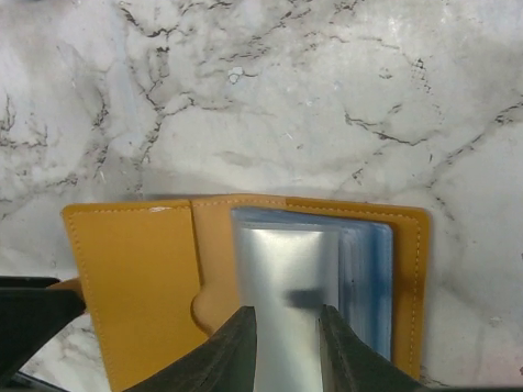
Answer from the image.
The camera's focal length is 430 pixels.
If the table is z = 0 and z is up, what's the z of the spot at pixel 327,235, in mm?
about 23 millimeters
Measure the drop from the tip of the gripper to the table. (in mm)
about 38 millimeters
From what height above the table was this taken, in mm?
about 149 millimeters
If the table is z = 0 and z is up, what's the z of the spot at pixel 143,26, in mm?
about 0 millimeters
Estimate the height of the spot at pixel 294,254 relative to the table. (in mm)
about 25 millimeters
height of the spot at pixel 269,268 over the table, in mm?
about 25 millimeters
